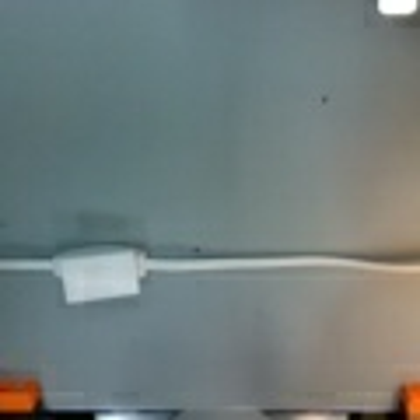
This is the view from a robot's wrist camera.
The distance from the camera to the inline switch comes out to 325 mm.
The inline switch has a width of 33 mm.
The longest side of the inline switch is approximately 50 mm.
